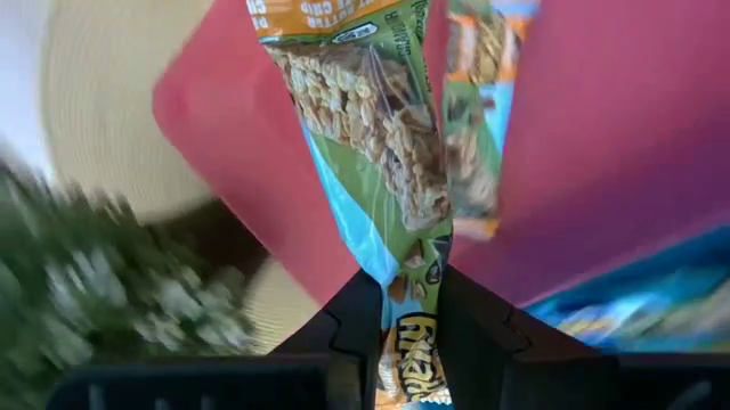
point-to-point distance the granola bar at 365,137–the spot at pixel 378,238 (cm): 2.4
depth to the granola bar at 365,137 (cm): 8.4
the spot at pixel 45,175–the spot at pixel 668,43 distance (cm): 42.4
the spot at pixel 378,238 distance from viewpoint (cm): 8.7
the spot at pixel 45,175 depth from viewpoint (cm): 30.0
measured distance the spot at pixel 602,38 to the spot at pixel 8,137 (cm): 41.7
